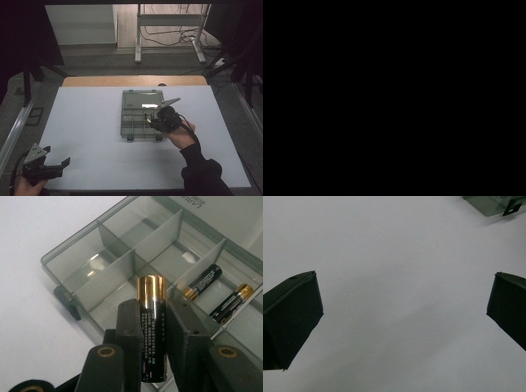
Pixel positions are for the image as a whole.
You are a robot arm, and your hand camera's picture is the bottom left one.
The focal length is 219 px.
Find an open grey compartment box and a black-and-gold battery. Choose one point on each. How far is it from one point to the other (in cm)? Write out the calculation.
Open grey compartment box: at (85, 264), depth ≈ 23.1 cm
Black-and-gold battery: at (151, 323), depth ≈ 10.3 cm
Offset in the image plane ≈ 8.0 cm
Depth offset = 23.1 - 10.3 = 12.8 cm
Total distance = √(offset in the image plane² + depth offset²) = √(8.0² + 12.8²) = 15.1 cm
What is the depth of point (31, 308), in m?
0.22
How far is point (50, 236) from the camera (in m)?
0.25
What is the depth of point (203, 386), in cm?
7.5
